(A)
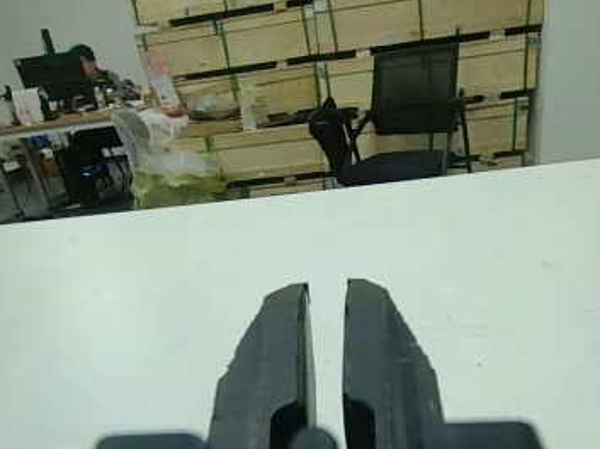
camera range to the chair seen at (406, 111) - 2.48 m
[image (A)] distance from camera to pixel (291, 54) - 2.94 m
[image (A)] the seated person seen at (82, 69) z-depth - 3.94 m
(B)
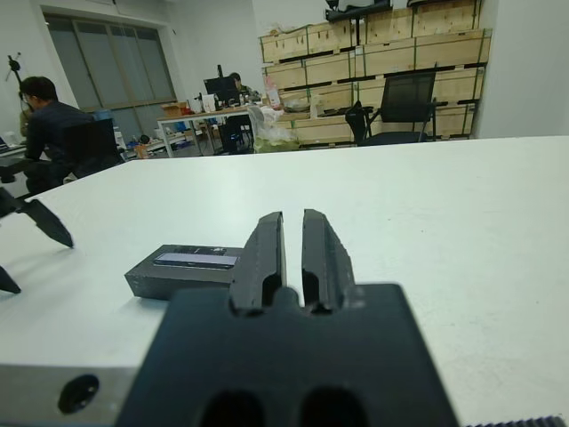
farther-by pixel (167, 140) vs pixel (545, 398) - 3.72 m
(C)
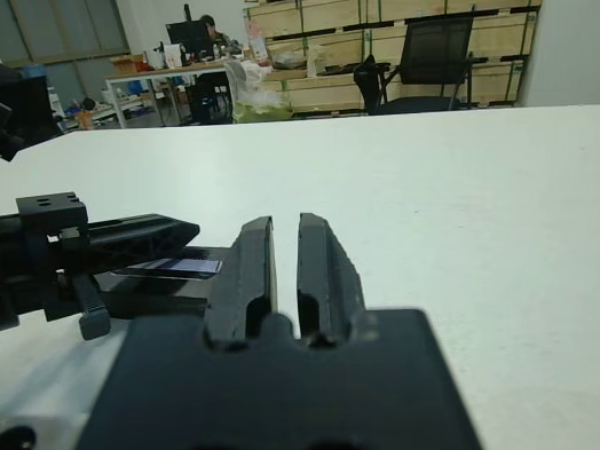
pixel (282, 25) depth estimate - 2.86 m
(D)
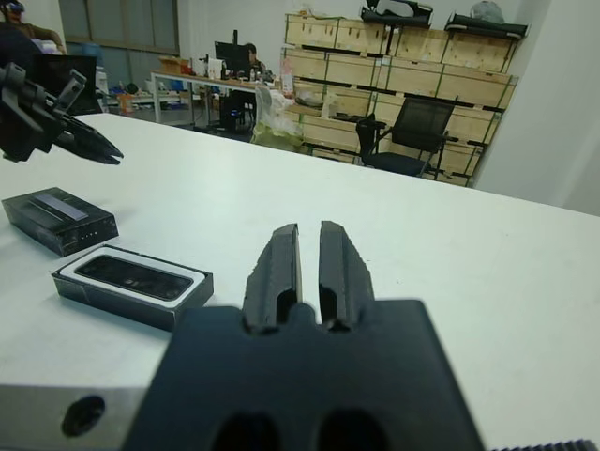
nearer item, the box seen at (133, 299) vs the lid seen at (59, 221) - The box
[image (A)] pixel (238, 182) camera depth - 2.92 m
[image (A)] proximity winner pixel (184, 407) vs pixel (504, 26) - Pixel (184, 407)
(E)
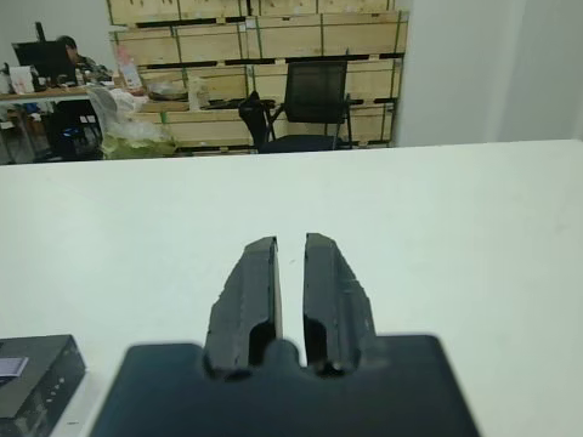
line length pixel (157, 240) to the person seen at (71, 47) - 4.12 m
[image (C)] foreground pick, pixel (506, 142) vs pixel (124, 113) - Pixel (506, 142)
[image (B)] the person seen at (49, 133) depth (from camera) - 1.66 m
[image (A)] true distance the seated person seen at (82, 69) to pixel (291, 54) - 1.82 m
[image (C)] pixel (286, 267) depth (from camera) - 0.26 m
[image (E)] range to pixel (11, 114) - 3.63 m
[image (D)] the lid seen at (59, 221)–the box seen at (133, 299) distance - 0.14 m
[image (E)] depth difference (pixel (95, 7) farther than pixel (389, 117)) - 0.82 m
